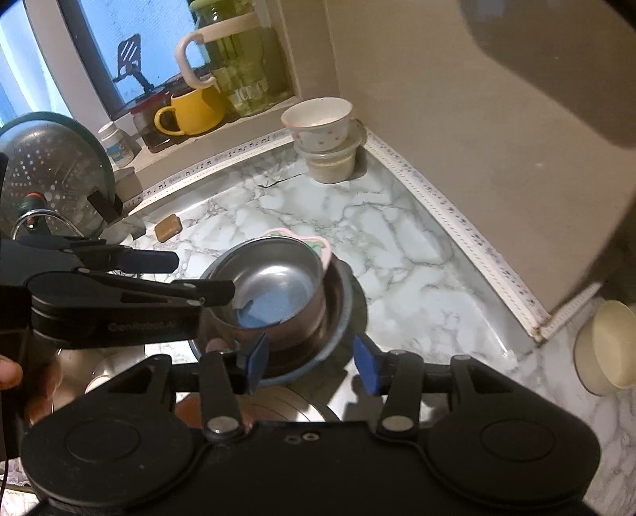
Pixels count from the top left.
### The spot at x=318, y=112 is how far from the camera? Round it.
The spot at x=318, y=112 sits about 0.47 meters away.

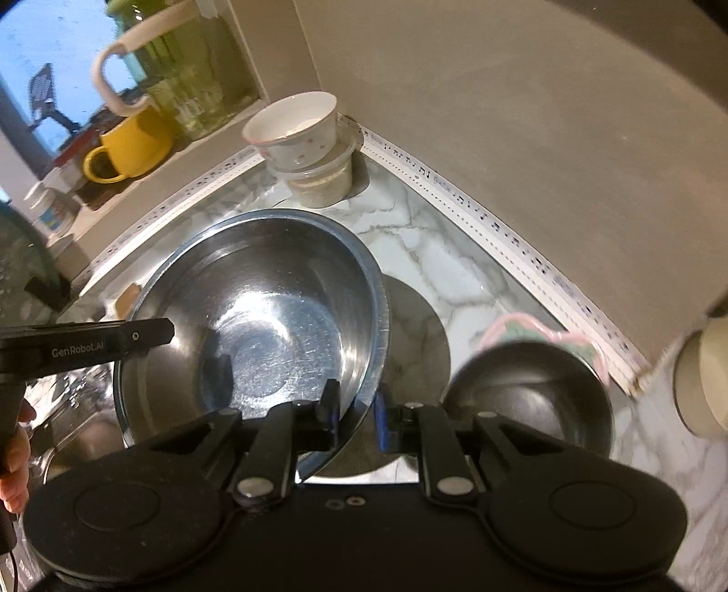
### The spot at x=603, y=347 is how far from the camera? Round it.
The spot at x=603, y=347 sits about 0.21 meters away.

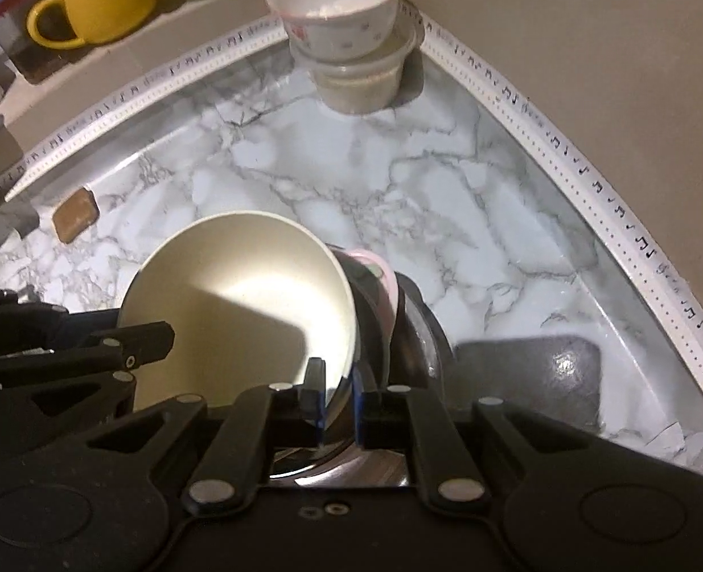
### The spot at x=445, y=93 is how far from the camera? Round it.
The spot at x=445, y=93 sits about 0.36 meters away.

